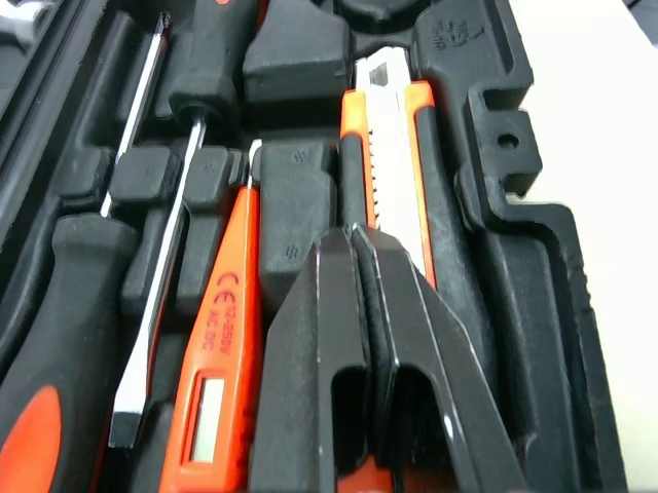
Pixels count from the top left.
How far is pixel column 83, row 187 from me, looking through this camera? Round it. Estimated at 0.12 meters.
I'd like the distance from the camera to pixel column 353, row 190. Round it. Roughly 0.11 meters.
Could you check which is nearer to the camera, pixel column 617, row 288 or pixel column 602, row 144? Pretty sure it's pixel column 617, row 288.
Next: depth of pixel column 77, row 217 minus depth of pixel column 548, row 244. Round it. 0.02 meters behind.
